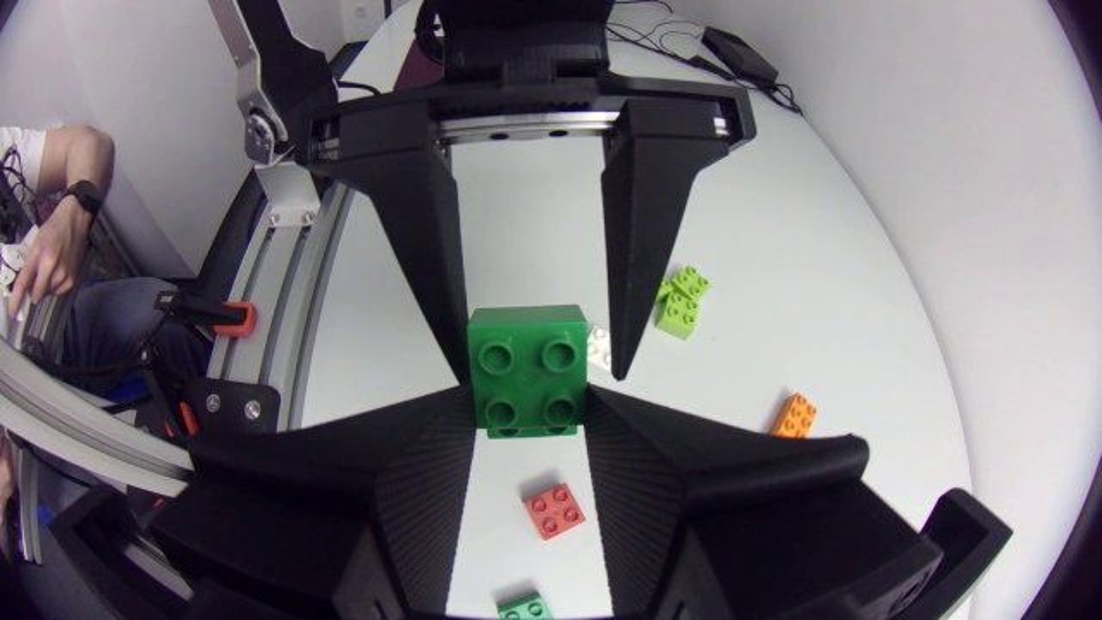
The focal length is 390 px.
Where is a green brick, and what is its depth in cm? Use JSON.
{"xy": [527, 372], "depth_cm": 11.2}
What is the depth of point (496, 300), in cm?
33.8
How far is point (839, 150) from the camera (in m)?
0.624
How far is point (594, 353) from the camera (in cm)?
29.8
